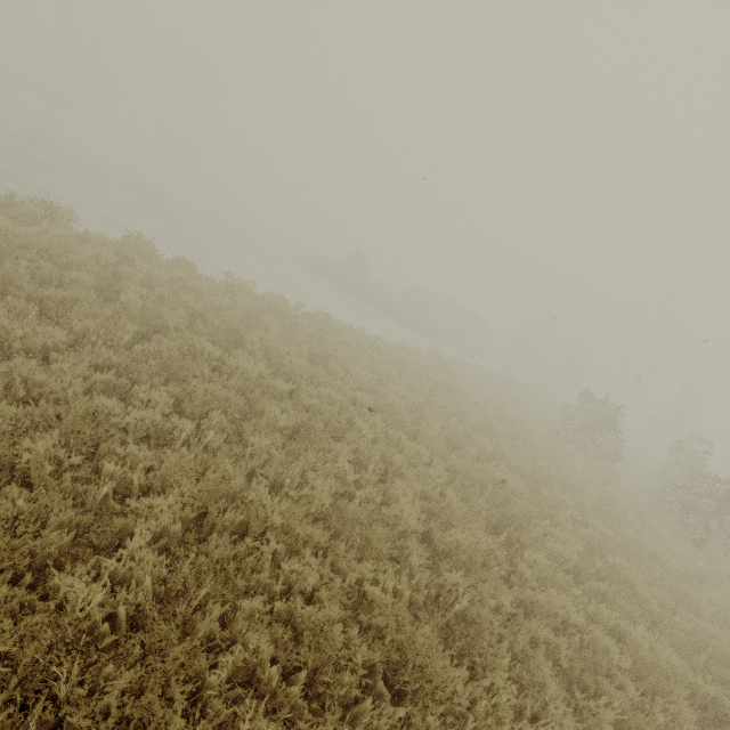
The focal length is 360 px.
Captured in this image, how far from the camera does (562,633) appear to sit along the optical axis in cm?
536

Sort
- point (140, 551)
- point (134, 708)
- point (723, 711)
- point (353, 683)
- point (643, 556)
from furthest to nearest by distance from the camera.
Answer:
point (643, 556), point (723, 711), point (140, 551), point (353, 683), point (134, 708)

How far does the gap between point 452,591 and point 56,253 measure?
32.8 ft

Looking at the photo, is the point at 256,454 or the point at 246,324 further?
the point at 246,324

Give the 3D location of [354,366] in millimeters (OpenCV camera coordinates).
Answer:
(-327, 52, 11016)

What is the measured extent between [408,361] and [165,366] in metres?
9.96

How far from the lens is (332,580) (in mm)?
4348

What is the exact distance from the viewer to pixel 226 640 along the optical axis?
327cm

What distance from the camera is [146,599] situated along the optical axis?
3123 millimetres

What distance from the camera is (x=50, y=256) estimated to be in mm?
7836

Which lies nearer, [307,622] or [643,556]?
[307,622]

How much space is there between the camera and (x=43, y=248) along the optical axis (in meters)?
7.69

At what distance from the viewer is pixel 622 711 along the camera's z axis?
4383 mm

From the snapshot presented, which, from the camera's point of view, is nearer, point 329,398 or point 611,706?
point 611,706

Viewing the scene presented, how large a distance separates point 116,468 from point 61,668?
209 centimetres

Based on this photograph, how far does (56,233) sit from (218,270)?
260 inches

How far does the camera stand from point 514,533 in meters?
6.91

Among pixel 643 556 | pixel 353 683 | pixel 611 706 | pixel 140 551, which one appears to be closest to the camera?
pixel 353 683

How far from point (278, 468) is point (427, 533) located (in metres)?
2.76

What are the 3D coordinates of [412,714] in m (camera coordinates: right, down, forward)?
(0.45, 3.30, 3.45)
